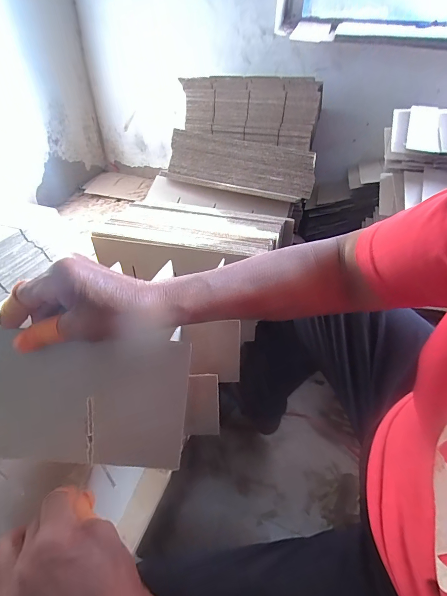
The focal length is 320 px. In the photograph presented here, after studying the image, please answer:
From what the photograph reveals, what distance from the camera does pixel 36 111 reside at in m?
1.122

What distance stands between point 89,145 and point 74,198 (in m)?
0.227

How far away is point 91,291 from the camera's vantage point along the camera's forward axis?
23.1 centimetres

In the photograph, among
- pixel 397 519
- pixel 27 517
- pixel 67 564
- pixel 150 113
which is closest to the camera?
pixel 67 564

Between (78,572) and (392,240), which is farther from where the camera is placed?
(392,240)

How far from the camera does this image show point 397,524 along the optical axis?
267 millimetres

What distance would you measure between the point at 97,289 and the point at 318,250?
0.710ft

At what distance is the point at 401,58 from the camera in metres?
0.845

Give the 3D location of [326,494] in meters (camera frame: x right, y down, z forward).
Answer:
(0.234, 0.447, 0.727)

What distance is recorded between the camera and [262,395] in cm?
73.5

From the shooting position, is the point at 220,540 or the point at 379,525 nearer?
the point at 379,525

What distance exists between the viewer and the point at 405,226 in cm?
26.7

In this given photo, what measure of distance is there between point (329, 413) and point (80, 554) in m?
0.723

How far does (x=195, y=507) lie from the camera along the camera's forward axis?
27.01 inches

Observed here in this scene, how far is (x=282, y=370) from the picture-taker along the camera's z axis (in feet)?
2.150

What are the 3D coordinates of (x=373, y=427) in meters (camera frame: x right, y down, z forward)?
(0.200, 0.172, 0.425)

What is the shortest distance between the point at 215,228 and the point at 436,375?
20.36 inches

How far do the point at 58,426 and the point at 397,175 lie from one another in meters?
0.770

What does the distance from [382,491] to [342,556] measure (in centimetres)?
8.2

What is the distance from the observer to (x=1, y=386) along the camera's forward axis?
289 mm

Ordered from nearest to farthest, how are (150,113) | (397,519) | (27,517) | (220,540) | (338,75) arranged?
1. (397,519)
2. (27,517)
3. (220,540)
4. (338,75)
5. (150,113)

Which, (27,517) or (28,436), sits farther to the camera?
(27,517)

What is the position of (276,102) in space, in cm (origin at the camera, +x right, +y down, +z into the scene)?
(14.2, -52.8, 86.1)
